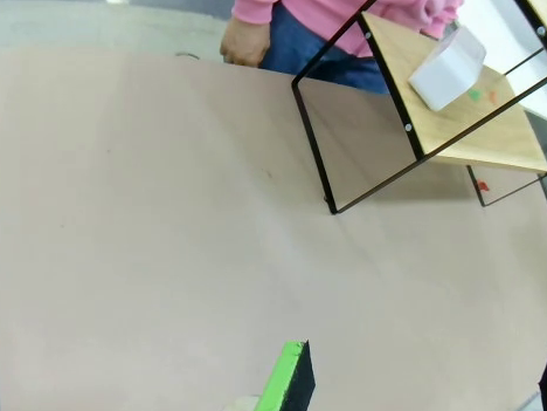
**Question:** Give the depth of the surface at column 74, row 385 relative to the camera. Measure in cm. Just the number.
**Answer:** 31.9

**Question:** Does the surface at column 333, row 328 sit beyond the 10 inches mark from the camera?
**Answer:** Yes.

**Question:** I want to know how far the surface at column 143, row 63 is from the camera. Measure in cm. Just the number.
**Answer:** 51.3

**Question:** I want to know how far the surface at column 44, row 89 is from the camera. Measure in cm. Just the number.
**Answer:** 41.6

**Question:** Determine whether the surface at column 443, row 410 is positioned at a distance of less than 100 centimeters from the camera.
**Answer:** Yes.

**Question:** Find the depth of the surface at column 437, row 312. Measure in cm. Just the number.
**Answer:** 59.8

